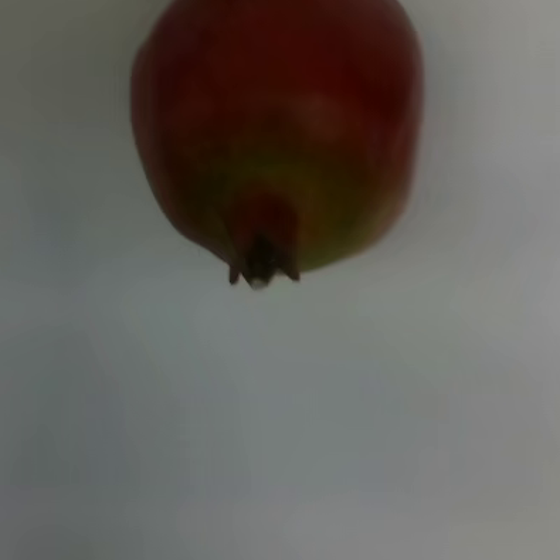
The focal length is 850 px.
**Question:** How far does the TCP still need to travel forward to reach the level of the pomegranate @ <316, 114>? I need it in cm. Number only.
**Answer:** 7.7

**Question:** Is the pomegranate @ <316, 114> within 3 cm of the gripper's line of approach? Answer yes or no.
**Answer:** no

